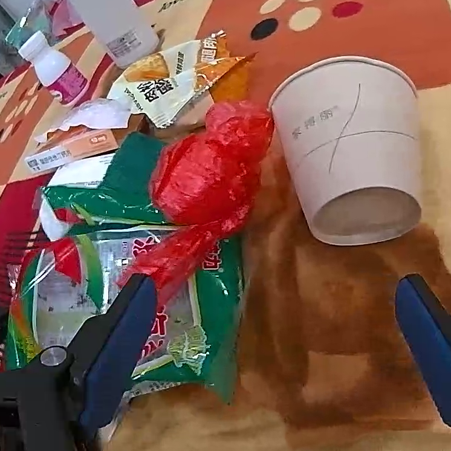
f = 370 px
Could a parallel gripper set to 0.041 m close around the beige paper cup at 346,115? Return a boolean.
false

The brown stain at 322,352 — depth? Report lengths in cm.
16.2

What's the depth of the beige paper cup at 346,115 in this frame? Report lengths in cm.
16.9

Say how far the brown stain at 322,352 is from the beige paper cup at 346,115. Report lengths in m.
0.112

